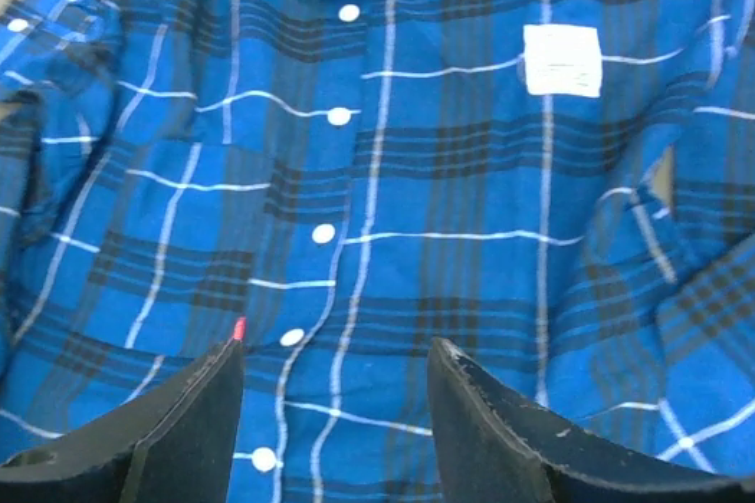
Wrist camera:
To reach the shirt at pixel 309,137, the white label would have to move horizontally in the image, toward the left.
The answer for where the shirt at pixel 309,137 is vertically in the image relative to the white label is down.
